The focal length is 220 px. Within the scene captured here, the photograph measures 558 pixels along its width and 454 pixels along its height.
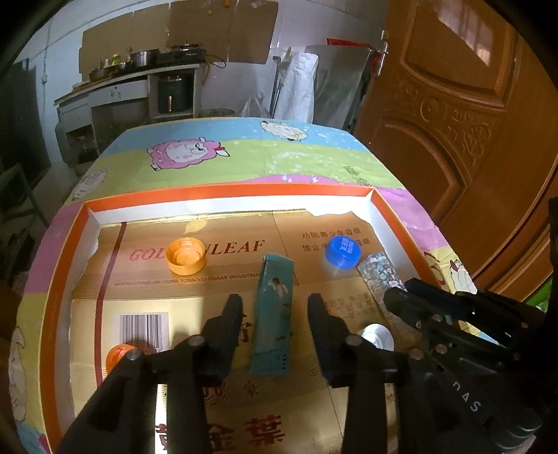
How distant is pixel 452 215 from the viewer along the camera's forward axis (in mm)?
429

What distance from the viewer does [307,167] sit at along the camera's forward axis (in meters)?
0.283

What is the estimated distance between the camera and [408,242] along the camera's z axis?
171 mm

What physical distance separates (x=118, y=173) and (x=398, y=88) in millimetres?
887

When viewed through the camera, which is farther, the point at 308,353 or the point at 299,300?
the point at 299,300

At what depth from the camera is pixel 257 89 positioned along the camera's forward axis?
1477 mm

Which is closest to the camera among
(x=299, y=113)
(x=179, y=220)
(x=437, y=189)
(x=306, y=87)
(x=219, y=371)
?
(x=219, y=371)

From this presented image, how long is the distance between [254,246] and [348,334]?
0.108 m

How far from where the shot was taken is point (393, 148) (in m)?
0.652

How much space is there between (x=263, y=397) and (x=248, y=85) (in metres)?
1.960

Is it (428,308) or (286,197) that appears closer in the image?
(428,308)

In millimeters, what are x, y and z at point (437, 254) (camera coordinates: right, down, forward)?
(204, 13, 215)

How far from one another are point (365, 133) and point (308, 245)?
88.6 centimetres

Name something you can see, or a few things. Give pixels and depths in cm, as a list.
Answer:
- slim teal printed box [273, 314]: 12.2 cm

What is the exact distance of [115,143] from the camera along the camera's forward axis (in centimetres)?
28.9

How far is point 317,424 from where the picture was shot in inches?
3.68

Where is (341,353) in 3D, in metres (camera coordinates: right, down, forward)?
(0.025, 0.042, 0.073)

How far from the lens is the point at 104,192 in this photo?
0.194 m
